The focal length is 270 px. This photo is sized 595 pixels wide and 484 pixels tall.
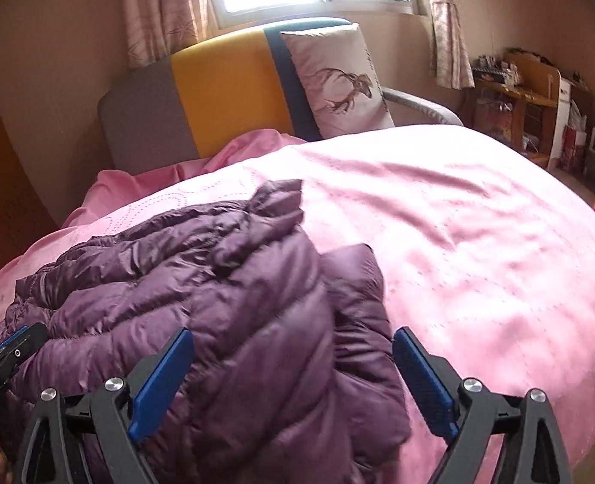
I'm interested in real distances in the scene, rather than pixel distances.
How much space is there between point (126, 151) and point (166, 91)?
0.30 metres

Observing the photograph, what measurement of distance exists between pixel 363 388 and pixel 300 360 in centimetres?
4.3

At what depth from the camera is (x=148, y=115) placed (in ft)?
2.88

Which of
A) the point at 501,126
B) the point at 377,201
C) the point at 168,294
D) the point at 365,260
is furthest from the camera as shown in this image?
the point at 501,126

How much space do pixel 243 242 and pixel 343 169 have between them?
248mm

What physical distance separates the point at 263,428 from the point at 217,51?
1.15 metres

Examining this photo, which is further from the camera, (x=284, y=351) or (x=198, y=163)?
(x=198, y=163)

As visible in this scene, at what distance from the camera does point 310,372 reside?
128 millimetres

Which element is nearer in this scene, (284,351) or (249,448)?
(249,448)

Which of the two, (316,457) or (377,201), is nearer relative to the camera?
(316,457)

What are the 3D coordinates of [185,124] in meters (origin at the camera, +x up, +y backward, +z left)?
(0.477, -0.926, 0.442)

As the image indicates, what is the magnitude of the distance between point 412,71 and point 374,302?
1583 millimetres

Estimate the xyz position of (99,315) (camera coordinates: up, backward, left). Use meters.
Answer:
(-0.054, -0.157, 0.152)

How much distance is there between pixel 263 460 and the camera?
94 millimetres

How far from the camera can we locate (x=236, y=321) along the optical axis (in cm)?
13.9

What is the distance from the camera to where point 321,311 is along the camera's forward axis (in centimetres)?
15.3

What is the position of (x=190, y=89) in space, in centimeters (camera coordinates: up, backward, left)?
(61.0, -86.7, 41.8)

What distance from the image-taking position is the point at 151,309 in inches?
6.31

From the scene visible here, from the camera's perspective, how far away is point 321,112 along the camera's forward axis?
3.021ft

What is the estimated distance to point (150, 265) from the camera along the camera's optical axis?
0.21 metres

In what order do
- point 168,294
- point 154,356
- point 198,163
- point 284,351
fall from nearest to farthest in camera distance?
point 154,356
point 284,351
point 168,294
point 198,163

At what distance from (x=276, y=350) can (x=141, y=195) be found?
1043 millimetres

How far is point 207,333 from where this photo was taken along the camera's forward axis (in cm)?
13.4
